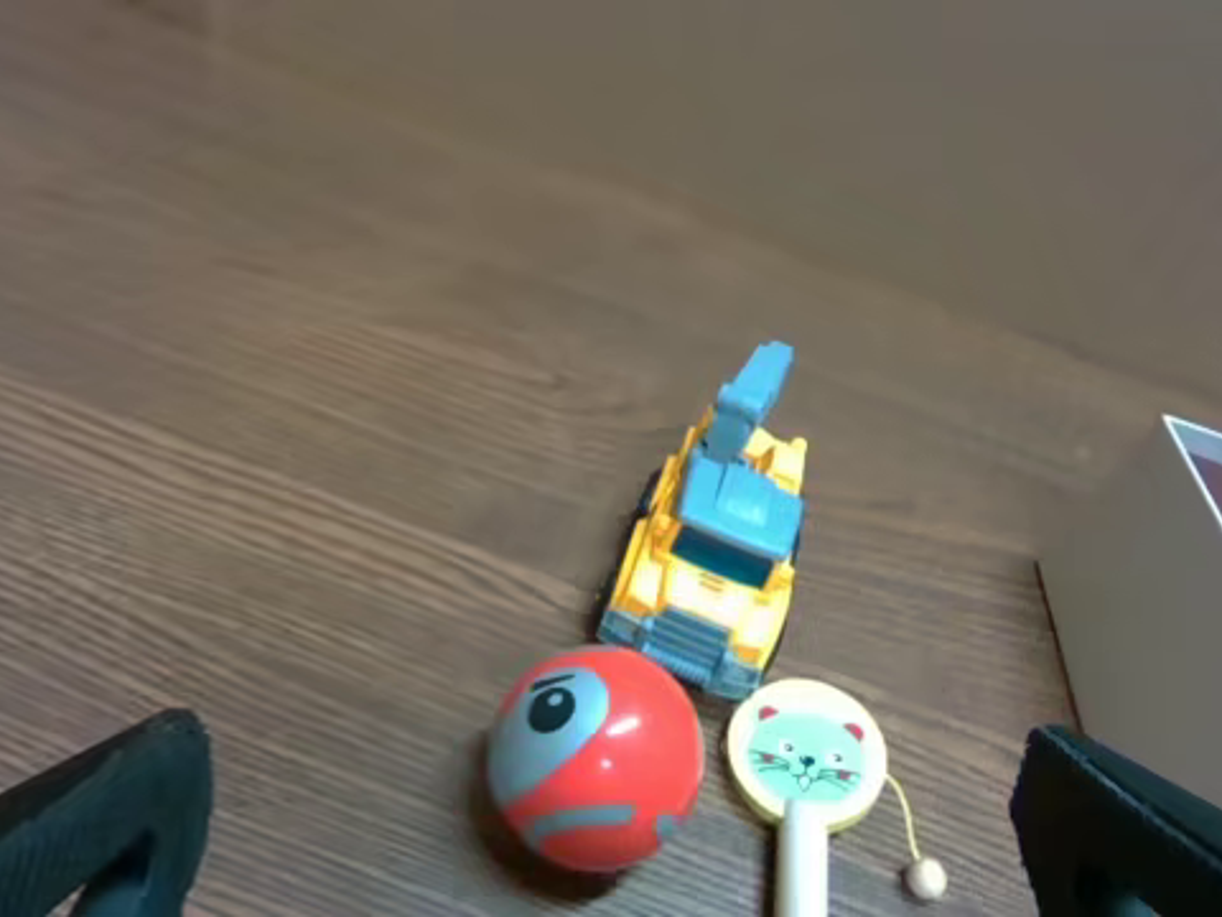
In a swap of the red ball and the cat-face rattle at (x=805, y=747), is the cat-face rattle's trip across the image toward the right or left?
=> left
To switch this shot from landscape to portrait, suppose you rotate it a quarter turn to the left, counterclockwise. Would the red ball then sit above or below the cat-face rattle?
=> below
